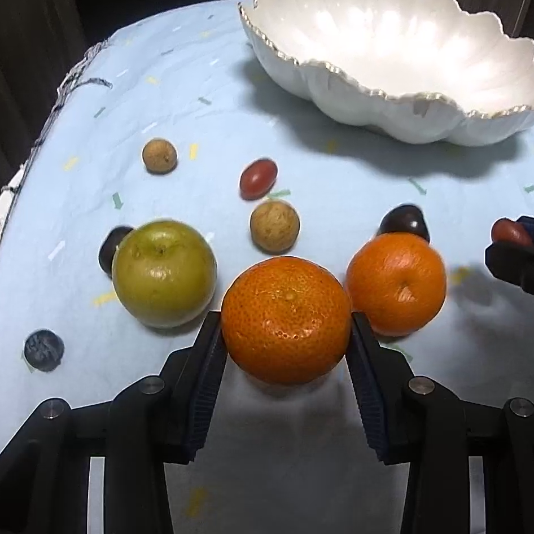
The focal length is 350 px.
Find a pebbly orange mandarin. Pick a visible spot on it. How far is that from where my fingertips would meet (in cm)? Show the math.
Where the fingertips would meet: at (284, 324), depth ≈ 13.1 cm
Pebbly orange mandarin: at (287, 320), depth ≈ 9.9 cm
Forward = object depth - fingertip depth = 9.9 - 13.1 = -3.2 cm
Right of the fingertips ≈ 0.1 cm
Down from the fingertips ≈ -1.0 cm
Distance = √(forward² + right² + down²) = √((-3.2)² + 0.1² + (-1.0)²) = 3.4 cm
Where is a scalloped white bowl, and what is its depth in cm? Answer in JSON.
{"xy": [402, 97], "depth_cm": 16.9}
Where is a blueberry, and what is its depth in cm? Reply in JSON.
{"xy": [44, 349], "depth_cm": 13.5}
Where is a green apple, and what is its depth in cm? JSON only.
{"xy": [163, 275], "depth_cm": 13.2}
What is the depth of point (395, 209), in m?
0.179
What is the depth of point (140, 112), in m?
0.254
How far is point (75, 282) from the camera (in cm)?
16.8
